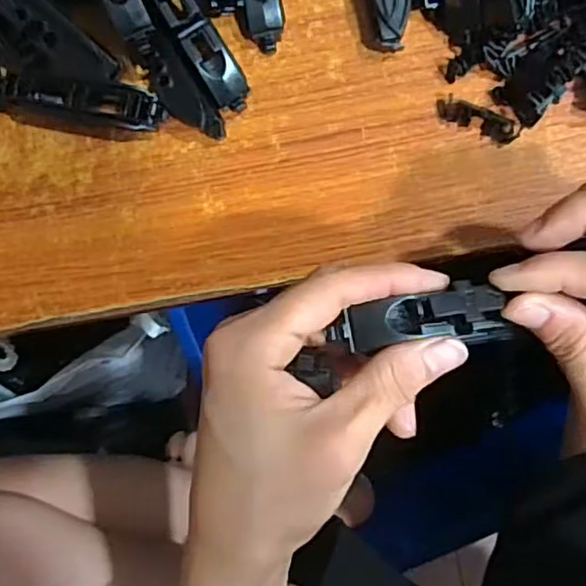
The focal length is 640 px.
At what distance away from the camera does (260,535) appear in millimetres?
203

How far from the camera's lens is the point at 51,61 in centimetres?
28.8

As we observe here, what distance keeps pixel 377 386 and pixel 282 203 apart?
116mm

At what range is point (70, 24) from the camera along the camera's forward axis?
28.2cm

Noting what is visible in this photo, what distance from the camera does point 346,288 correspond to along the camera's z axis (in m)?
0.21

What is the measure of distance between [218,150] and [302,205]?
1.89 inches

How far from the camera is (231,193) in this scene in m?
0.29

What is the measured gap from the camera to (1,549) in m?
0.30

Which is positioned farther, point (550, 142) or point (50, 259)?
point (50, 259)

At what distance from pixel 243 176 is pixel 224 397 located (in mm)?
127

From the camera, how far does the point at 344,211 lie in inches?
11.35

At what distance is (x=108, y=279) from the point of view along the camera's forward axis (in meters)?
0.30

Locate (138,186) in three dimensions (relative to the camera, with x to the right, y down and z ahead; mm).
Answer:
(-73, -52, 301)

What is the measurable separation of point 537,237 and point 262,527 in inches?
4.99

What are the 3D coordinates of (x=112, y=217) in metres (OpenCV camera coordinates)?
(-0.085, -0.038, 0.301)

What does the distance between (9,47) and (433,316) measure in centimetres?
23.2

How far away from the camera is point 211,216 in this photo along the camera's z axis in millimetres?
295

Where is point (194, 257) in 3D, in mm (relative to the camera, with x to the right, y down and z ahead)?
(-45, -18, 296)

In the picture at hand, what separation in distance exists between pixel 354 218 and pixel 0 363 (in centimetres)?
30.5
